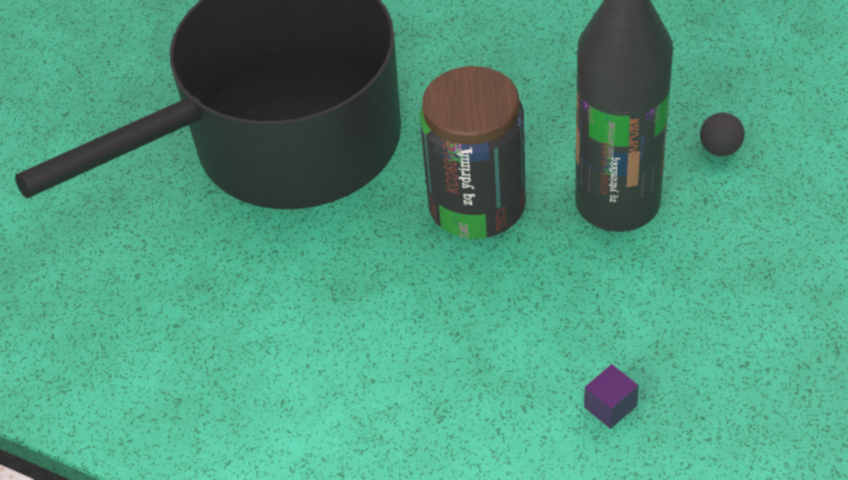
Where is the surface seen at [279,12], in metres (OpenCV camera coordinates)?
(-0.137, -0.216, 1.447)

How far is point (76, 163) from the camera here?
124.6 cm

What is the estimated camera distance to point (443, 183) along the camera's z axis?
128.9 cm

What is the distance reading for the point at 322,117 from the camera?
129.1 cm

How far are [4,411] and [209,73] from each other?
38.0 cm

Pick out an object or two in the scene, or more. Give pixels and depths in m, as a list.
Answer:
- pot (269,83): 1.475 m
- ball (722,134): 1.352 m

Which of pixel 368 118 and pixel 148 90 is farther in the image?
pixel 148 90

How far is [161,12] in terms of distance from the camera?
155.7cm

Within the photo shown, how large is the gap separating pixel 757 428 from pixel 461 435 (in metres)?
0.233

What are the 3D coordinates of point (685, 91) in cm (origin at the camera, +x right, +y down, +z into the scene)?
(24.7, -14.0, 143.6)

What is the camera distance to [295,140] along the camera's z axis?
130.4 centimetres

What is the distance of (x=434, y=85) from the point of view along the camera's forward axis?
4.171ft

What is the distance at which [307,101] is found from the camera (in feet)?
4.776

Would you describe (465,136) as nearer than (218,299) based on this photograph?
Yes

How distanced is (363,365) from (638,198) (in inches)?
10.83

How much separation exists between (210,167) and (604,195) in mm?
358

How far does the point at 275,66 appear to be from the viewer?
148.9cm

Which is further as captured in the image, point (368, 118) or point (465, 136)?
point (368, 118)
